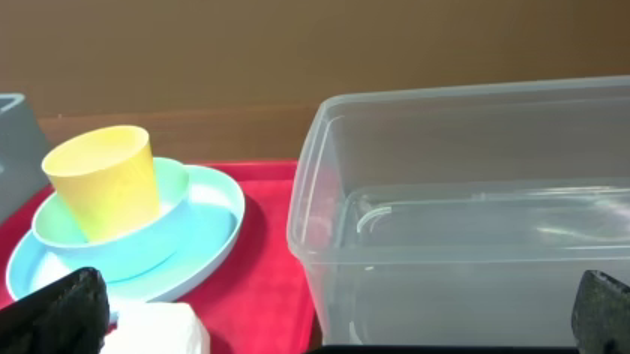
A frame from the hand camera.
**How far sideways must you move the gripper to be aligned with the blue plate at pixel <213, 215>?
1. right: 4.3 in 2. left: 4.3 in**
2. left: 4.3 in

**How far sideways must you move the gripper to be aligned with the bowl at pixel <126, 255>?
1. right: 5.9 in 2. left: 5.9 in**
2. left: 5.9 in

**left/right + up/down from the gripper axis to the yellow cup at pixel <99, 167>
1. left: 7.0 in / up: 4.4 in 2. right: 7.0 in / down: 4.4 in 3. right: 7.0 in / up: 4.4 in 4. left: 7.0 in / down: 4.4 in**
4. left: 7.0 in / down: 4.4 in

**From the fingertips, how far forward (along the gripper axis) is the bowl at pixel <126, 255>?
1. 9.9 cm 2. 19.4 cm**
2. 19.4 cm

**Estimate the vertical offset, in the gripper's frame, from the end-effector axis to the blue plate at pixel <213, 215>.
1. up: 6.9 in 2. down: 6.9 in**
2. down: 6.9 in

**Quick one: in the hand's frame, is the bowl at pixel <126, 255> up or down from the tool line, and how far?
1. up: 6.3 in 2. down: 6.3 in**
2. down: 6.3 in

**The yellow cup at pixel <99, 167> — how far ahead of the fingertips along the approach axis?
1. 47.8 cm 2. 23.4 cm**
2. 23.4 cm

